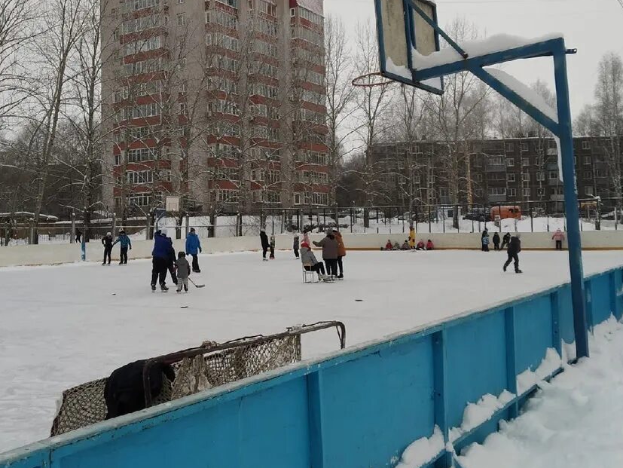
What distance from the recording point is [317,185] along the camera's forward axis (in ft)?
182

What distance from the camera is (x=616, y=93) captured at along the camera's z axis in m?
61.5

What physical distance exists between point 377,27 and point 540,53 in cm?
228

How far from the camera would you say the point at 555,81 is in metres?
7.66

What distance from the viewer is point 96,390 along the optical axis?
4.08 m

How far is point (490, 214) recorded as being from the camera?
4259 cm

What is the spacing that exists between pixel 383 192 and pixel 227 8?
79.3 feet

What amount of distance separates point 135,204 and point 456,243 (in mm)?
25043

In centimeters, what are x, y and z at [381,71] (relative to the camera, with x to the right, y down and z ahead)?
(100, -233, 899)

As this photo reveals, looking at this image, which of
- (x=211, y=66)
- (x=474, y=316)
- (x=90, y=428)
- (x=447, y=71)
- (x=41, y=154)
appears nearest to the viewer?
(x=90, y=428)

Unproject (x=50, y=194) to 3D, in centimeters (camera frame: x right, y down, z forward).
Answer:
(-2767, -411, 6428)

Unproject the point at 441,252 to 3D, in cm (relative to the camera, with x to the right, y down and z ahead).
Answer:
(763, 106, 3821)

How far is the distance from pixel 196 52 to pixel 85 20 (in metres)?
20.2

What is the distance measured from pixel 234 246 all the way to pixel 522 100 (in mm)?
32933

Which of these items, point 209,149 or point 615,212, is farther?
point 209,149

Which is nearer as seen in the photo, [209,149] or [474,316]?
[474,316]

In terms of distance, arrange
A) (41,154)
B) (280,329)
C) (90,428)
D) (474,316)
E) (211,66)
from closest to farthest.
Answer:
(90,428), (474,316), (280,329), (41,154), (211,66)

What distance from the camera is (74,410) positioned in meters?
3.99

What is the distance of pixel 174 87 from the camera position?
43.4 meters

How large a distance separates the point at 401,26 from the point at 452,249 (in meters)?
32.7

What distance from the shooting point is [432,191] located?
66.8m

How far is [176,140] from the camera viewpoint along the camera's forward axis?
45.2 meters
